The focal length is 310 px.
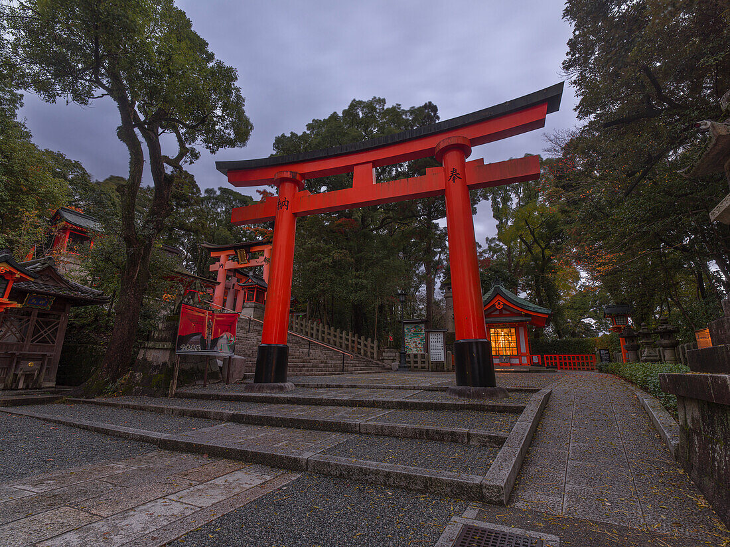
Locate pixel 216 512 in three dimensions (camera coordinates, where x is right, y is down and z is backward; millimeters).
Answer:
(-922, 1481, -1948)

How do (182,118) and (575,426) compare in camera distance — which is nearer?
(575,426)

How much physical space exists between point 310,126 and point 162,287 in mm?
12461

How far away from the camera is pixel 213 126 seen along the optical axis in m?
7.84

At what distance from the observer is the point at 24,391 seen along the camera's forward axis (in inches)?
288

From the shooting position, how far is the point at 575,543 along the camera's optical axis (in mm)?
1607

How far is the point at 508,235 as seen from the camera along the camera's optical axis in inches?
855

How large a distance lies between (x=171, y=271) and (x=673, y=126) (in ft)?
41.7

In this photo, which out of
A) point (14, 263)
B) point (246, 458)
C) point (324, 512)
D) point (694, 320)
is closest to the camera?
point (324, 512)

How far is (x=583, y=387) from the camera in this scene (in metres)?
6.64

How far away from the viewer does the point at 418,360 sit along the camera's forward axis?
14.8 meters

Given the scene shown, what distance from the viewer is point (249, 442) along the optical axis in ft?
10.9

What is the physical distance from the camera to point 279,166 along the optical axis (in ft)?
25.0

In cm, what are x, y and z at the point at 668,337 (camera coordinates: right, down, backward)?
(829, 175, -859)

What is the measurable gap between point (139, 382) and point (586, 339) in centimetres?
2109

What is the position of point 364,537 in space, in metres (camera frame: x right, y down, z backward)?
(0.00, 1.44, -1.72)

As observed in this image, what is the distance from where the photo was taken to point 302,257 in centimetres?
1490

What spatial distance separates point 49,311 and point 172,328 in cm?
431

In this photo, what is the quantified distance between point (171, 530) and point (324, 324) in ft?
55.6

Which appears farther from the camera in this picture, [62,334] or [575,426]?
[62,334]

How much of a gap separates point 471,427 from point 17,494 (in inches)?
152

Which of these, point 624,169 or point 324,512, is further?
point 624,169

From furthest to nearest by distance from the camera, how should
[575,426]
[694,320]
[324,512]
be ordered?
[694,320], [575,426], [324,512]
